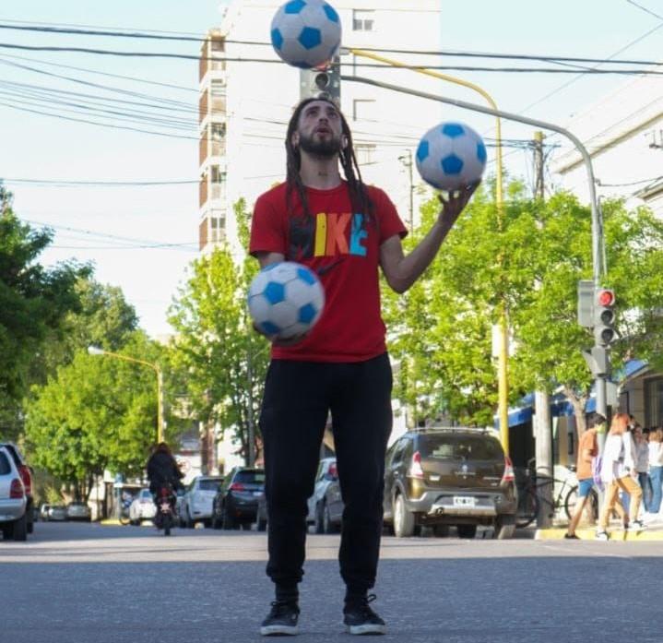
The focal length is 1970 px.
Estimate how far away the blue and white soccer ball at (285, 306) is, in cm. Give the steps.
Opposite edges: (285, 261), (285, 339)
True size ≈ 28.0 cm
Size in pixels = 339 - 261 = 78 px
Distance = focal length · true size / size in pixels = 1970 · 28.0 / 78 = 707.2 cm
